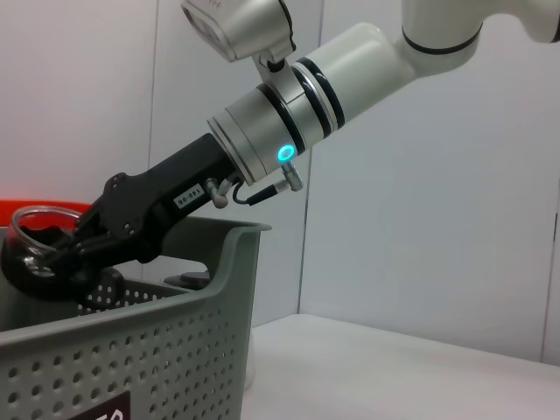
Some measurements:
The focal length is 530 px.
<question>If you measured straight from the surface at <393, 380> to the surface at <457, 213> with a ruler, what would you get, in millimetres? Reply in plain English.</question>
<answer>Straight-line distance, the surface at <393, 380> to the surface at <457, 213>: 298 millimetres.</answer>
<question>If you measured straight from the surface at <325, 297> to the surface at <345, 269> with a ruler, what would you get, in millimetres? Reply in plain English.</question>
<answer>Straight-line distance, the surface at <325, 297> to the surface at <345, 269>: 62 millimetres.</answer>
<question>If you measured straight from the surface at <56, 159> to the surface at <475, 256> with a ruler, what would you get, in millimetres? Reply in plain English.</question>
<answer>Straight-line distance, the surface at <56, 159> to the surface at <475, 256>: 600 millimetres.</answer>
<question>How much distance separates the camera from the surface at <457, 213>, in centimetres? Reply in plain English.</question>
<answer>The surface at <457, 213> sits 81.5 centimetres from the camera.</answer>
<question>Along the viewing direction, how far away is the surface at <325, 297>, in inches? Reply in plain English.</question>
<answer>Looking through the camera, the surface at <325, 297> is about 36.3 inches away.</answer>
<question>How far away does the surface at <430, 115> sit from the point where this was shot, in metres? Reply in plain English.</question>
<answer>The distance between the lens and the surface at <430, 115> is 0.826 metres.</answer>
